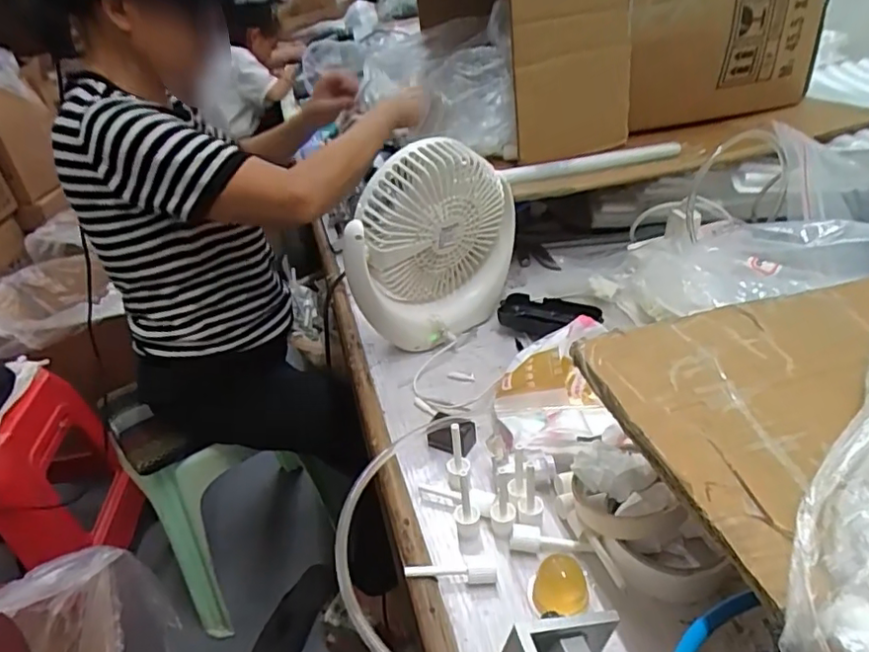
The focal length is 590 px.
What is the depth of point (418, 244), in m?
0.599
